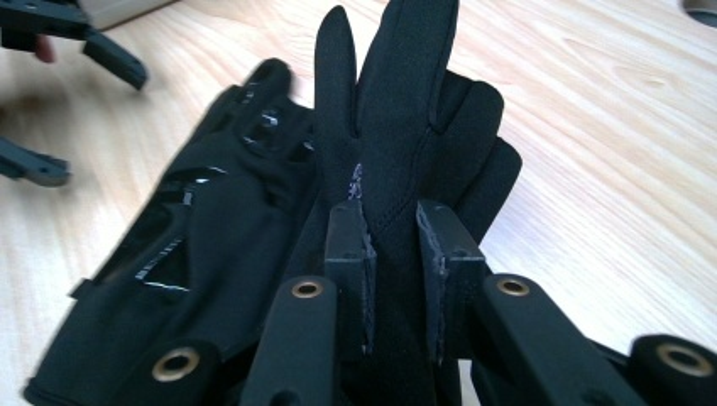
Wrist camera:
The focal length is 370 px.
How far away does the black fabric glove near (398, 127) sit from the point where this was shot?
Approx. 10.5 cm
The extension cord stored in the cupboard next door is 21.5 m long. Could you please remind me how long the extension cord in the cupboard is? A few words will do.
21.5 m long
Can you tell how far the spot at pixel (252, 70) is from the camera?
Approx. 26.0 cm
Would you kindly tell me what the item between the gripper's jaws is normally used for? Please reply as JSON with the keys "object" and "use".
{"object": "glove", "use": "covering a hand to keep it warm or protected"}
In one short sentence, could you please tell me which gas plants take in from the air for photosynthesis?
Plants take in carbon dioxide for photosynthesis.
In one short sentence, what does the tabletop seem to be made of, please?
It seems to be made of light wood or a wood-look laminate.
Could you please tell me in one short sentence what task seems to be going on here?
A gripper seems to be picking up or handling a pair of black gloves.
